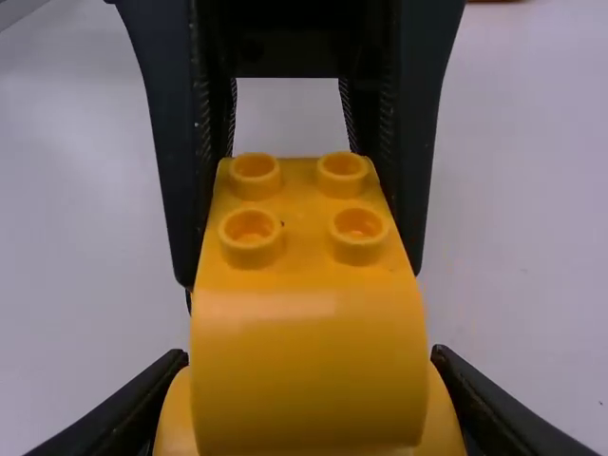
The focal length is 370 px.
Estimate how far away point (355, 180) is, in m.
0.069
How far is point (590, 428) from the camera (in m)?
0.096
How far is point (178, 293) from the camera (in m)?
0.128
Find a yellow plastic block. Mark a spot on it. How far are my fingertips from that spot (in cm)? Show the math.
Where the fingertips would meet: pixel (307, 369), depth ≈ 9.5 cm
Yellow plastic block: pixel (309, 360), depth ≈ 5.2 cm
Ahead = object depth - fingertip depth = 5.2 - 9.5 = -4.3 cm
Right of the fingertips ≈ 0.0 cm
Down from the fingertips ≈ -1.7 cm
Distance = √(ahead² + right² + down²) = √((-4.3)² + 0.0² + (-1.7)²) = 4.6 cm
